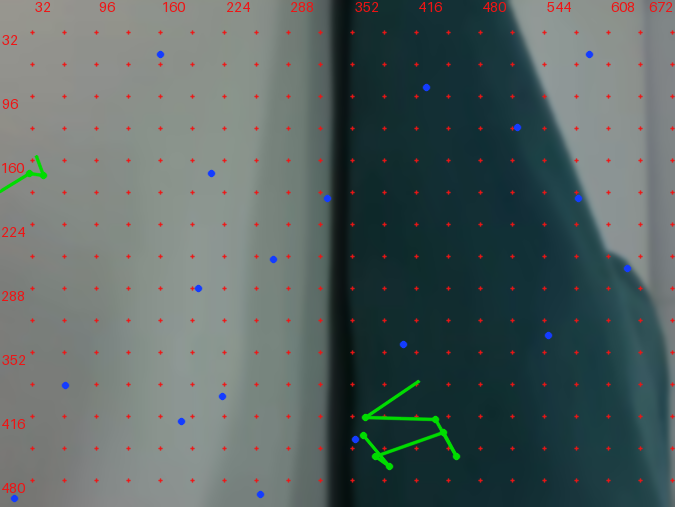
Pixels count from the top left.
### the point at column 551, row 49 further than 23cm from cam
Yep

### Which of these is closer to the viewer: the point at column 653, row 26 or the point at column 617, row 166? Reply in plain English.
I'd say the point at column 617, row 166.

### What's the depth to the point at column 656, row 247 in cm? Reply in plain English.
The point at column 656, row 247 sits about 98.8cm away.

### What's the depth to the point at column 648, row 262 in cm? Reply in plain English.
Somewhere near 97.9cm.

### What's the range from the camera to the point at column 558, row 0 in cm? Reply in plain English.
Its depth is about 57.5cm.

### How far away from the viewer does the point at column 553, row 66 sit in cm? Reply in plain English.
Its depth is about 54.3cm.

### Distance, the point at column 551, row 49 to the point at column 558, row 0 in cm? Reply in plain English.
It's about 4.8cm.

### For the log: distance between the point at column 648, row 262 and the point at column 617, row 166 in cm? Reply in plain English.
They're about 21.7cm apart.

